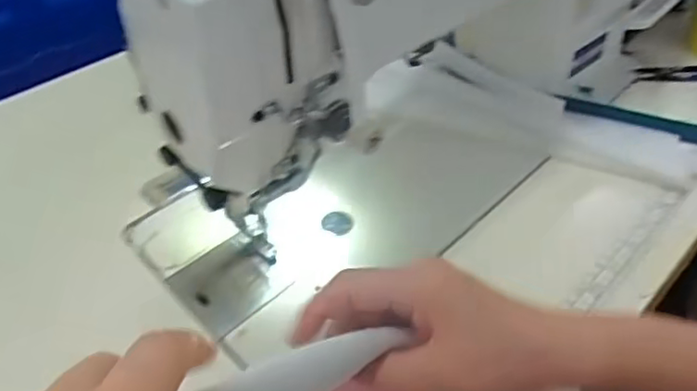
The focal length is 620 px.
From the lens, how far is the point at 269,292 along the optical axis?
422mm

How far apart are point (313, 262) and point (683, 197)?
11.14 inches

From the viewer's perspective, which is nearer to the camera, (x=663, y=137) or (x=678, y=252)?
(x=678, y=252)

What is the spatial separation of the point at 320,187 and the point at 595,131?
232 mm

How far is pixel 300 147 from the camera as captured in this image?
1.206 feet

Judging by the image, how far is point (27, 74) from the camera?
3.480 ft

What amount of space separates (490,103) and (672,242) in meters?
0.183

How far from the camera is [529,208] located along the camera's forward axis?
0.471 meters

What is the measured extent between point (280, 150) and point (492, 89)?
249 millimetres

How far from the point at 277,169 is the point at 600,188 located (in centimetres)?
25.7

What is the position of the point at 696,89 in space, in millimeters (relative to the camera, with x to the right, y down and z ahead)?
(326, -99, 554)

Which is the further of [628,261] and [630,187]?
[630,187]

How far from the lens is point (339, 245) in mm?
454

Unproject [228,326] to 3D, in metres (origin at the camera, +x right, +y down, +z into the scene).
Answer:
(-0.074, 0.080, 0.403)

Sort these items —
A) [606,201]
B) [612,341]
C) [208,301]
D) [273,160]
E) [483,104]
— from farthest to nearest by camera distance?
[483,104], [606,201], [208,301], [273,160], [612,341]

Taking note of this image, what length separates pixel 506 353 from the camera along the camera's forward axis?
0.281 m

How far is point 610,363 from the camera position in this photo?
0.292m

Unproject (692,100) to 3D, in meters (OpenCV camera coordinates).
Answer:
(0.315, -0.087, 0.543)

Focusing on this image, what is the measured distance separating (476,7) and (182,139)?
0.665 ft

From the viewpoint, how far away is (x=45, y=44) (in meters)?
1.060

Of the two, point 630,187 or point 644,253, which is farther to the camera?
point 630,187

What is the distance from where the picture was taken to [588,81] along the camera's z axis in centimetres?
57.3

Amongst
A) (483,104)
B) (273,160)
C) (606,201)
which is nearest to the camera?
(273,160)
